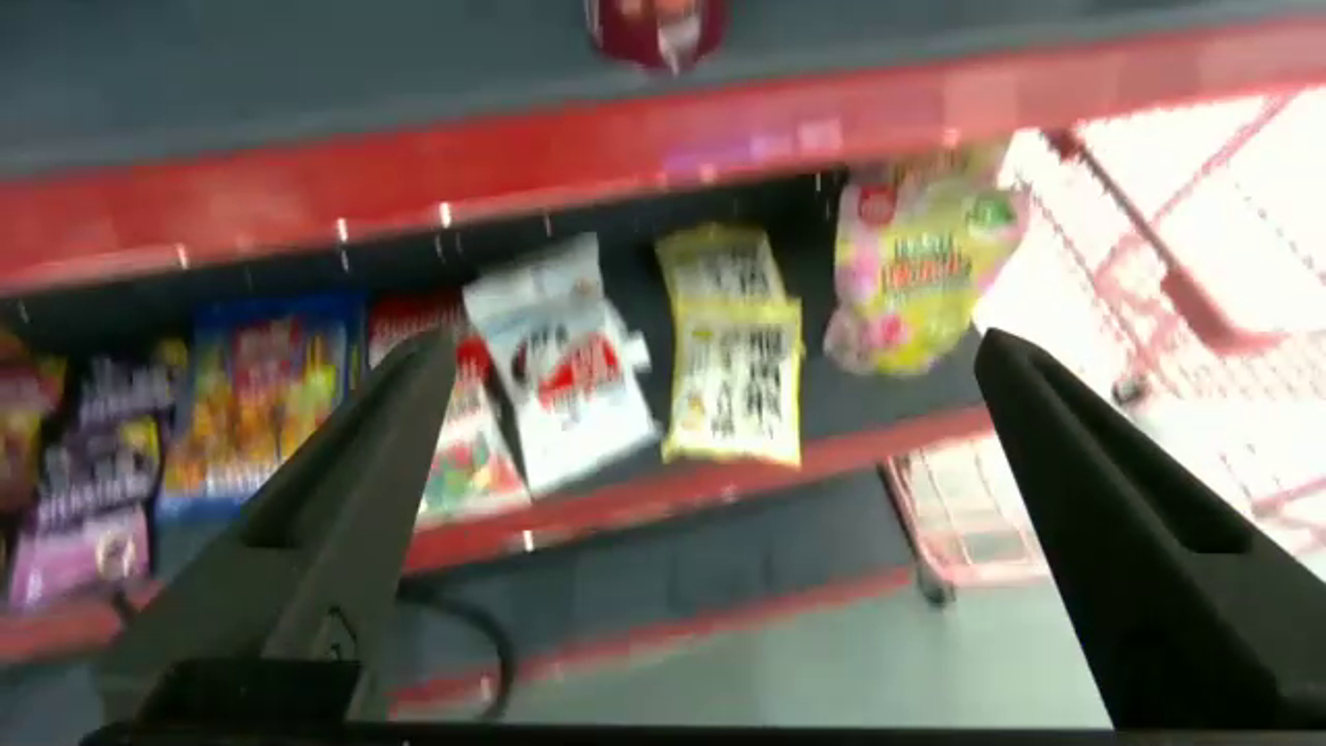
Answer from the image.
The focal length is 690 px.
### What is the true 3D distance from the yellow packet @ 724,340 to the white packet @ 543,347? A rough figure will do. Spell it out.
Seven inches

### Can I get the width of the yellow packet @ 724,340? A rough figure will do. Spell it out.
Five inches

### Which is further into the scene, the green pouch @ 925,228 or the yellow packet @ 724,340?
The yellow packet

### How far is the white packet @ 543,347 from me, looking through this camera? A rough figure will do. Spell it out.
Twenty-six inches

